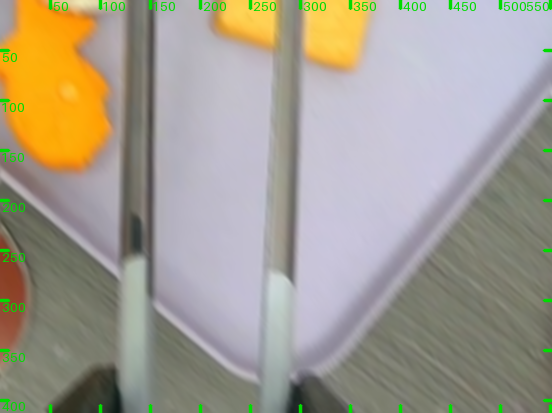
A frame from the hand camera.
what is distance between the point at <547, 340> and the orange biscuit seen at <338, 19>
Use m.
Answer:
approximately 0.156 m
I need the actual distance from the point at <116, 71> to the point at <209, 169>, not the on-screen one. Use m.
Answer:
approximately 0.049 m
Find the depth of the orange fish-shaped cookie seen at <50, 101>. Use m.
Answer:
approximately 0.279 m
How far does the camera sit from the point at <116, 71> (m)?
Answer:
approximately 0.302 m
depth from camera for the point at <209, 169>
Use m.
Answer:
approximately 0.310 m
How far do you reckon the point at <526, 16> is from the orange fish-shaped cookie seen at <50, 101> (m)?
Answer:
approximately 0.195 m
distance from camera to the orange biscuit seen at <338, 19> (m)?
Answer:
approximately 0.318 m
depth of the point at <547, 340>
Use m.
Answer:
approximately 0.345 m
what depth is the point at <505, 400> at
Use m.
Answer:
approximately 0.338 m
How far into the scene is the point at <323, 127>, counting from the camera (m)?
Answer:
approximately 0.323 m
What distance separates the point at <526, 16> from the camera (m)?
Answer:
approximately 0.349 m
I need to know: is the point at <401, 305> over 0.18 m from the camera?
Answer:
yes
